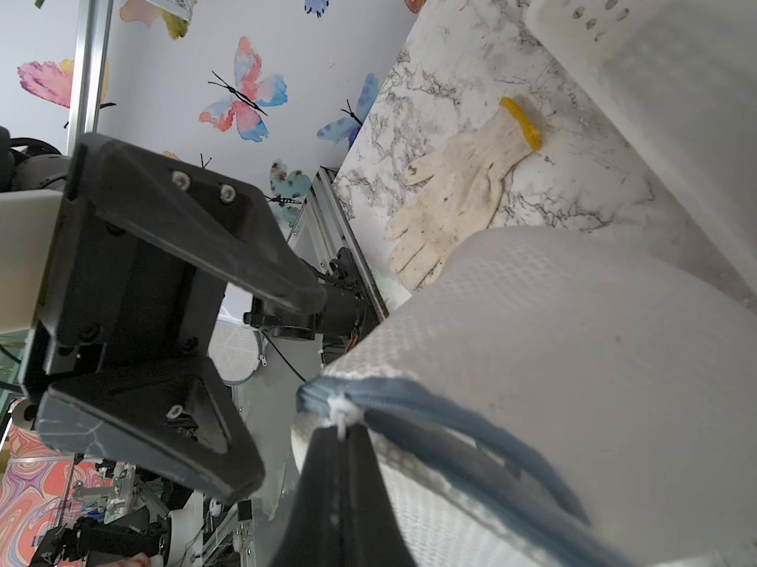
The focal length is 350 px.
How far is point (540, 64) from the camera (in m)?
0.322
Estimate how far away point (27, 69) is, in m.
0.489
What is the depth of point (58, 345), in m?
0.116
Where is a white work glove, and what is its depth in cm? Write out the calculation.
Pixel: (457, 192)
Edge pixels: (392, 251), (527, 118)
Apparent span = √((527 − 392)² + (251 − 118)²) = 190 px
Physical span ≈ 19.9 cm
Depth = focal length × physical span / apparent span = 350 × 19.9 / 190 = 36.7 cm
